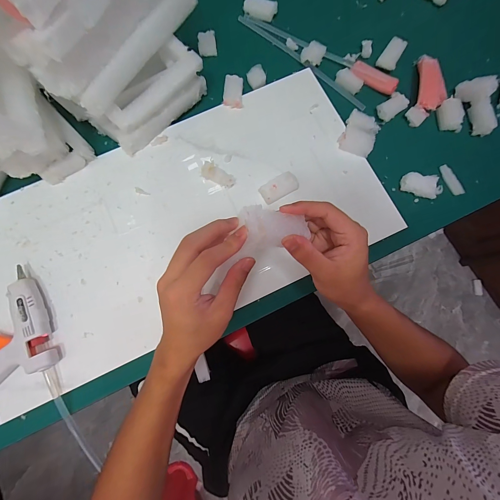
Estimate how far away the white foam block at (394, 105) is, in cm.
41.8
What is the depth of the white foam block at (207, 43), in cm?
46.0
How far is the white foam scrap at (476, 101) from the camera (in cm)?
40.9
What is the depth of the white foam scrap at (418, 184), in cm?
40.1
